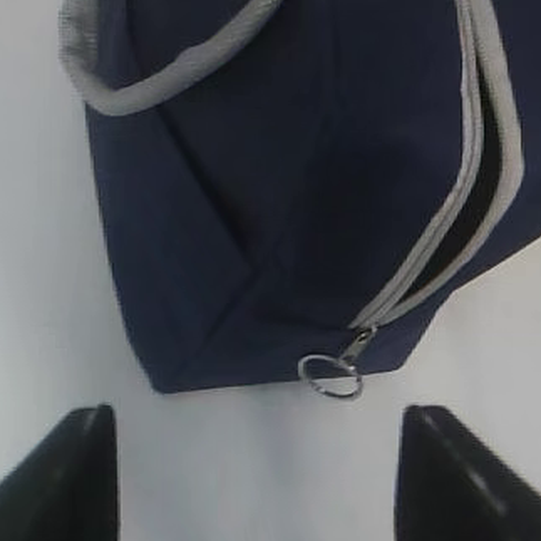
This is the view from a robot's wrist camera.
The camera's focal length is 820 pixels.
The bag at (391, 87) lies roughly 12.5 cm from the fingertips.
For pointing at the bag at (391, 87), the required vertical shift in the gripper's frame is up.
